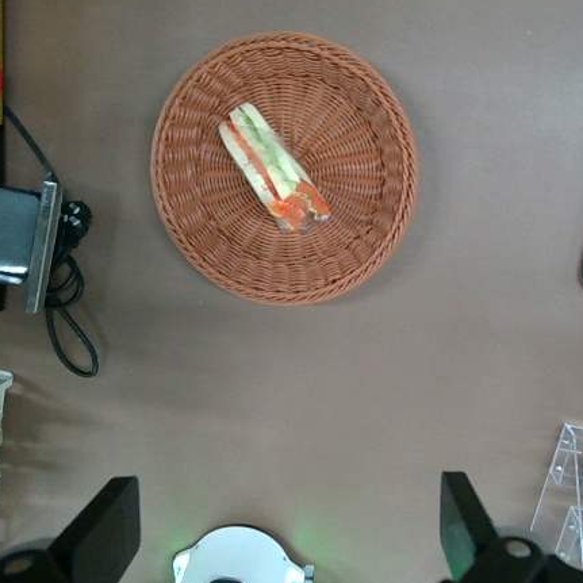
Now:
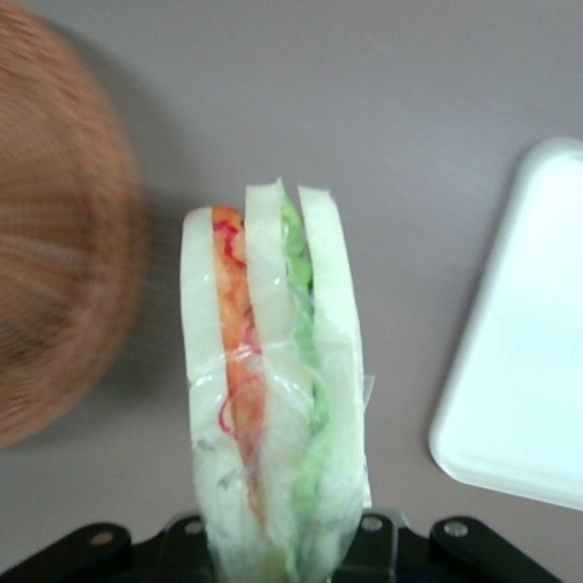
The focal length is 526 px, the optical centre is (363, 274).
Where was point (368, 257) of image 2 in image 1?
[536, 164]
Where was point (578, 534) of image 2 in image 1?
out of view
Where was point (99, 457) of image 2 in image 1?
[386, 301]
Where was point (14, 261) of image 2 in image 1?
[341, 189]
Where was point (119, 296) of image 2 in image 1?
[408, 198]
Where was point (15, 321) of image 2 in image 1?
[344, 223]
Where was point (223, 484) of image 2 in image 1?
moved
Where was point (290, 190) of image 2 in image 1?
[486, 129]
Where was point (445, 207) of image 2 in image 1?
[582, 127]
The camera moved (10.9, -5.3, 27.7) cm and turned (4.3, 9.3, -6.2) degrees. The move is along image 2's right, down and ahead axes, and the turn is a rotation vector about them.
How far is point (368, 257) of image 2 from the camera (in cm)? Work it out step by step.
Match in image 1: (536, 164)
Lens distortion: small
Without the rotation = (536, 164) rotated by (-4.3, -9.3, 6.2) degrees = (452, 222)
Disparity in x = 452 - 368 = 84 px
Pixels from centre = 452 - 363 = 89 px
Depth = (focal length × move right - pixels from centre × move ahead) / disparity = (526 × 10.9 - 89 × 27.7) / 84 = (5733.4 - 2465.3) / 84 = 3268.1 / 84 = 38.9 cm
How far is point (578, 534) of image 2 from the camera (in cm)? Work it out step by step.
Match in image 1: out of view, so can't triangulate
Estimated depth ≈ 44.0 cm
